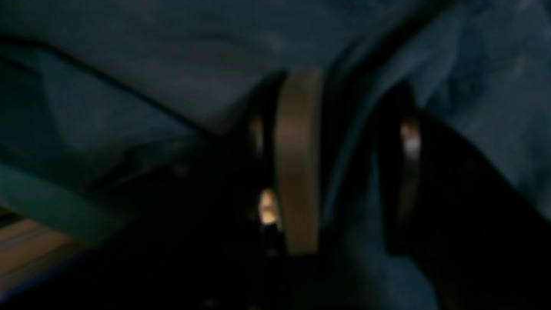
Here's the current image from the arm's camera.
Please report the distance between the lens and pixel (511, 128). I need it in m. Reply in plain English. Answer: In this image, the depth of pixel (511, 128) is roughly 0.102 m.
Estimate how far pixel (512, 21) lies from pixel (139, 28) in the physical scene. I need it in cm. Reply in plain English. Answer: distance from pixel (139, 28) to pixel (512, 21) is roughly 10.1 cm
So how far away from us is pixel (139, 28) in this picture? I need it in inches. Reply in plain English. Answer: The depth of pixel (139, 28) is 4.8 in.
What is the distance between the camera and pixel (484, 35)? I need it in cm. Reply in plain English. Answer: Relative to the camera, pixel (484, 35) sits at a depth of 9.9 cm.
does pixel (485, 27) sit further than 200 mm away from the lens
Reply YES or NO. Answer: NO.
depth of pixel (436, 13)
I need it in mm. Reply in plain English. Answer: Pixel (436, 13) lies at roughly 99 mm from the camera.
